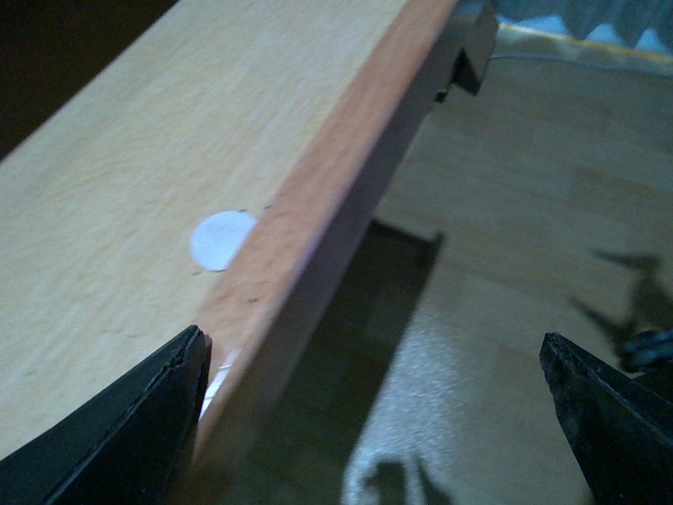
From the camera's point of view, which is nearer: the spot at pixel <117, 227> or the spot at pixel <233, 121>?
The spot at pixel <117, 227> is the nearer one.
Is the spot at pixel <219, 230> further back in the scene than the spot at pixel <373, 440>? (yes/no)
No.
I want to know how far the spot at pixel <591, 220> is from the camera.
92.1 cm from the camera.
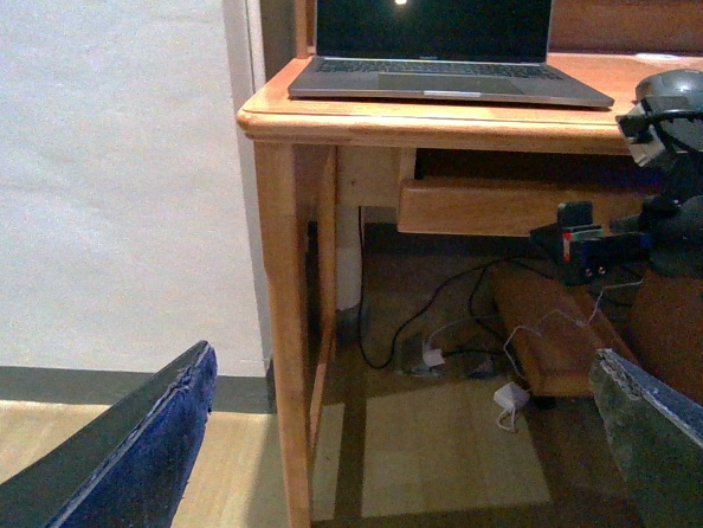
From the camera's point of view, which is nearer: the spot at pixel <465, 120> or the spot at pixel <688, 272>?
The spot at pixel <688, 272> is the nearer one.
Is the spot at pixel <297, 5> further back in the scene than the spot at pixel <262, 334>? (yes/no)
No.
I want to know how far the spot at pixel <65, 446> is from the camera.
6.9 cm from the camera.
